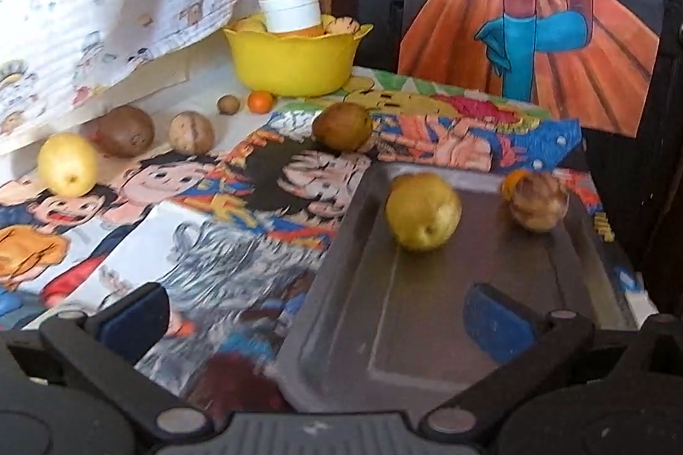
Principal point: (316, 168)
camera frame is x right, y up, z backward. where is the yellow pear, in m?
=> 0.072, -0.024, -0.306
